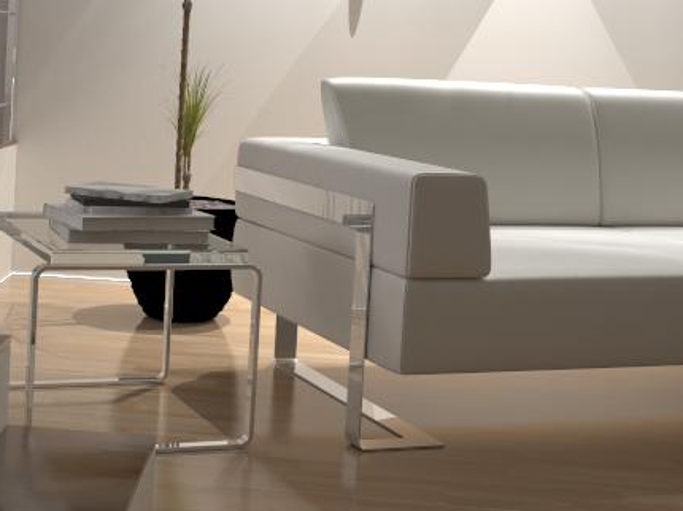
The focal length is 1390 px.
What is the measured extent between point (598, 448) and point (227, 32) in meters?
2.04

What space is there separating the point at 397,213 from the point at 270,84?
190 centimetres

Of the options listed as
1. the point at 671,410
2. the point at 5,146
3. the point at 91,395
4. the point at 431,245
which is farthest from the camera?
the point at 5,146

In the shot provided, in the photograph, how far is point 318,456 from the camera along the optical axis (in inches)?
110

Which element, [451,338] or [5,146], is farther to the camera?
[5,146]

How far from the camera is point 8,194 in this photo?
4.46m

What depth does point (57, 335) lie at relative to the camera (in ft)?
12.2

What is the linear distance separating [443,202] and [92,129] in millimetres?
2120

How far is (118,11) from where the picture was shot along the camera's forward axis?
14.6 ft

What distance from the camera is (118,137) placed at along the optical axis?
453 centimetres

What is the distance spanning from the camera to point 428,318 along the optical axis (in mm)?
2714

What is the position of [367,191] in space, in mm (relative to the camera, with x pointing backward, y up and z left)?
(-2811, 131, -51)

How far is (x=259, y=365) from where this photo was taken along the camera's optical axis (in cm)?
354

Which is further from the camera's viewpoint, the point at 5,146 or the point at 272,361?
the point at 5,146

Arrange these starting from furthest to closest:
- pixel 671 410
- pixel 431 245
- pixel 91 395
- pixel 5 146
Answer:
pixel 5 146
pixel 671 410
pixel 91 395
pixel 431 245

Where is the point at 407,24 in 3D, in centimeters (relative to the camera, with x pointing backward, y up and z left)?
(-449, 75, -21)

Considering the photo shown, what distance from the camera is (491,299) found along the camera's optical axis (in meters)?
2.76

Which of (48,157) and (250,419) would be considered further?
(48,157)

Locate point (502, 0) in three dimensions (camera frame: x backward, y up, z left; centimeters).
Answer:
(-448, 82, -52)

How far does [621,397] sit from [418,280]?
3.28 ft

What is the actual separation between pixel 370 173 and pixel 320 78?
1762mm

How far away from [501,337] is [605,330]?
0.80 ft

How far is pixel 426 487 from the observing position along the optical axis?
2.66 meters
